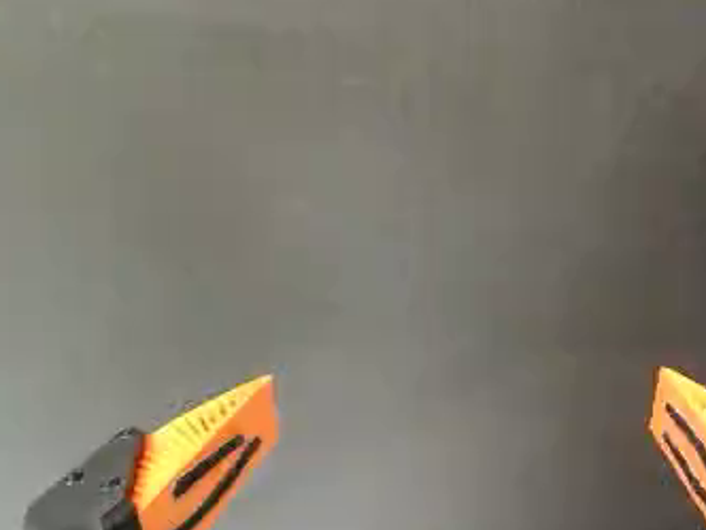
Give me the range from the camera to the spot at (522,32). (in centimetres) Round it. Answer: approximately 20 cm
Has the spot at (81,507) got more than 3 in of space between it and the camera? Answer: yep
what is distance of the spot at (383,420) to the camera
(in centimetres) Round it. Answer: approximately 32 cm
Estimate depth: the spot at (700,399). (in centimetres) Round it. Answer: approximately 14 cm
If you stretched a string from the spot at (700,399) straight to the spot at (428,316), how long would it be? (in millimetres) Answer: approximately 152 mm
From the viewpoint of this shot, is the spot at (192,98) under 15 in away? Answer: yep
